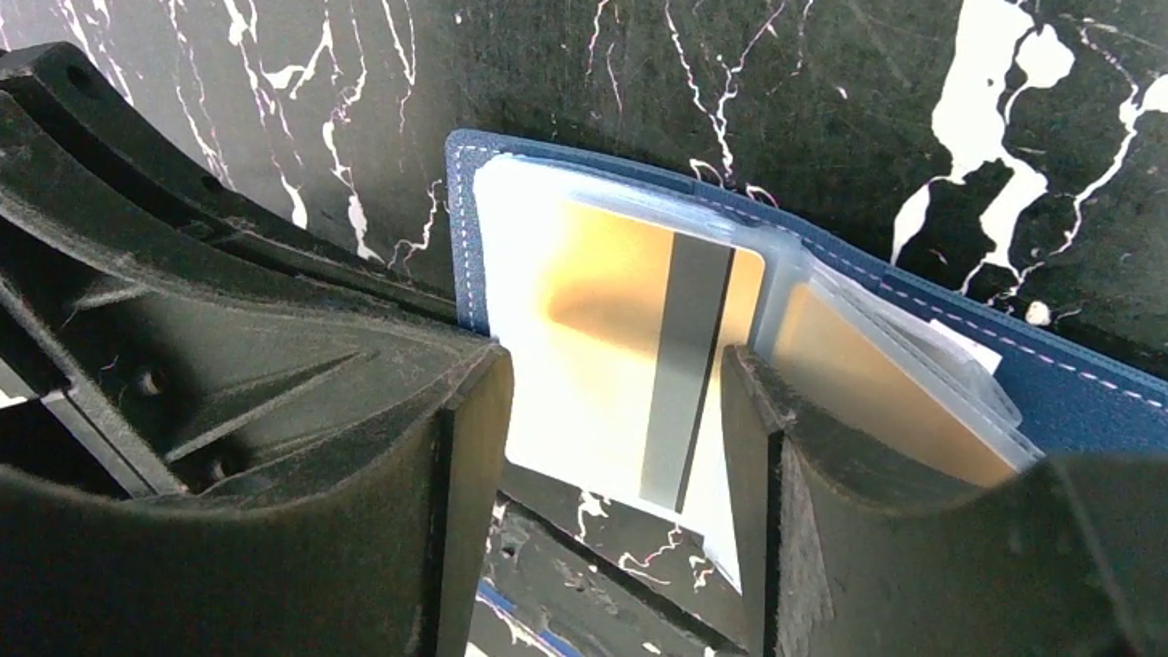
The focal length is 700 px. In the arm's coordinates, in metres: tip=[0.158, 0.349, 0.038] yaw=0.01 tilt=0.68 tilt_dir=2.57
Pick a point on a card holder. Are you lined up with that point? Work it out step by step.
Card holder: pixel (1091, 408)
Going straight down, the gripper lands at: (640, 336)
Error right in the picture ≈ 0.086 m
Error up in the picture ≈ 0.012 m (as if seen from straight overhead; perspective puts the point's pixel below the landing spot)
Picture right, in the arm's axes = (cos(yaw), sin(yaw)) = (cos(0.01), sin(0.01)) = (1.000, 0.010)
Picture up, in the arm's axes = (-sin(yaw), cos(yaw)) = (-0.010, 1.000)
Move = error right × picture right + error up × picture up = 0.086 × (1.000, 0.010) + 0.012 × (-0.010, 1.000) = (0.086, 0.013) m
New position = tip + move = (0.158, 0.349) + (0.086, 0.013) = (0.244, 0.362) m
Distance to move = √(0.086² + 0.013²) = 0.087 m
Lined up (within 0.02 m)? 0.087 ≥ 0.02, so no
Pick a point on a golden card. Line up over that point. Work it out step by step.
Golden card: pixel (601, 304)
Going straight down, the gripper lands at: (640, 336)
Error right in the picture ≈ -0.009 m
Error up in the picture ≈ 0.006 m
Picture right, in the arm's axes = (cos(yaw), sin(yaw)) = (cos(0.01), sin(0.01)) = (1.000, 0.010)
Picture up, in the arm's axes = (-sin(yaw), cos(yaw)) = (-0.010, 1.000)
Move = error right × picture right + error up × picture up = -0.009 × (1.000, 0.010) + 0.006 × (-0.010, 1.000) = (-0.009, 0.006) m
New position = tip + move = (0.158, 0.349) + (-0.009, 0.006) = (0.149, 0.355) m
Distance to move = √((-0.009)² + 0.006²) = 0.011 m
Already lined up (within 0.02 m)? 0.011 < 0.02, so yes
